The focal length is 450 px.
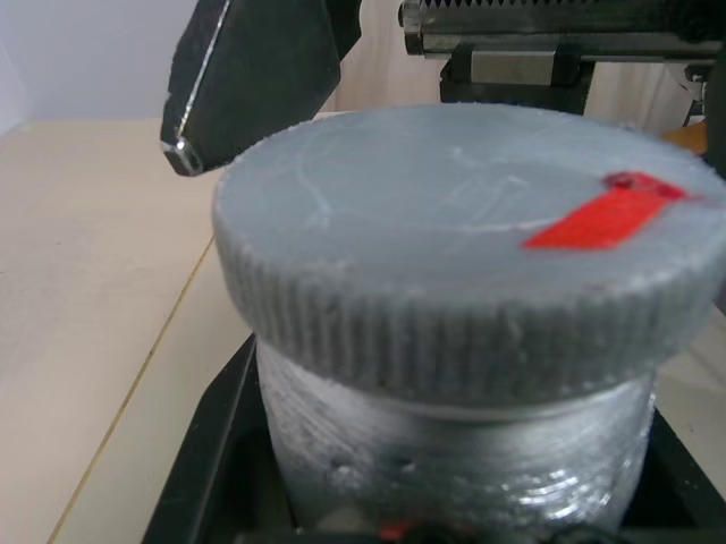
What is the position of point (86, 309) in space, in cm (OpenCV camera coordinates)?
(-20.3, 2.7, 32.6)

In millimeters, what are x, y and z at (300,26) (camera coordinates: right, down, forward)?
(-11, -44, 78)

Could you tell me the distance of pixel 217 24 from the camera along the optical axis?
6.3cm

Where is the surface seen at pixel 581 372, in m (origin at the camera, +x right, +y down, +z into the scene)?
(0.025, 0.011, 0.050)

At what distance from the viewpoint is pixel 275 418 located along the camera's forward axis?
2.43 inches

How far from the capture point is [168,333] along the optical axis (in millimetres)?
302

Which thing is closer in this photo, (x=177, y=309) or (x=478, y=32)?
(x=478, y=32)

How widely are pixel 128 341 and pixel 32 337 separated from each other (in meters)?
0.073

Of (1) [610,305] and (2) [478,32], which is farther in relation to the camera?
(2) [478,32]

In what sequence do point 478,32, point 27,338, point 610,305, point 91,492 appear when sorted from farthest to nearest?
point 27,338
point 91,492
point 478,32
point 610,305

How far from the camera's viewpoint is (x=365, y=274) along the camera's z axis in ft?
0.162

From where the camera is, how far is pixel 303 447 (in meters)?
0.059

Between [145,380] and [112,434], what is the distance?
0.121ft

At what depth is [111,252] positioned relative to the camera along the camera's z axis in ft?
1.253

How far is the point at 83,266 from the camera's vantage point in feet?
1.209

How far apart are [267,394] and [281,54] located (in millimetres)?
56

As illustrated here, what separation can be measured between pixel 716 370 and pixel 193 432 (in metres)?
0.308

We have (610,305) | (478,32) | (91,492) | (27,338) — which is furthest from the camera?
(27,338)

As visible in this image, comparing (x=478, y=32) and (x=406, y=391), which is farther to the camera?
(x=478, y=32)

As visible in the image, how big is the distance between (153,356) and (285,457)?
25.9 cm

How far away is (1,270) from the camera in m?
0.371

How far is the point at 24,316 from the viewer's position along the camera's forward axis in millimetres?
324

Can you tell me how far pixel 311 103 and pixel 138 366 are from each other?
25.5 centimetres
